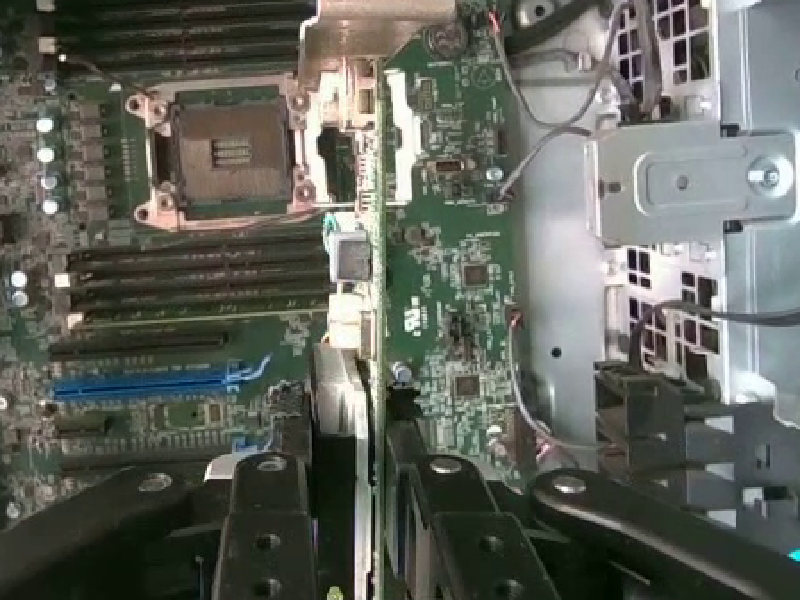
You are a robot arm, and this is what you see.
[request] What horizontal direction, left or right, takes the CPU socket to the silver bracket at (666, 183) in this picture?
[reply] right
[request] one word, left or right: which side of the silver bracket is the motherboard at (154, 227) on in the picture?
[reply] left
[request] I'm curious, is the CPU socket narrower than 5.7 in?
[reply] yes
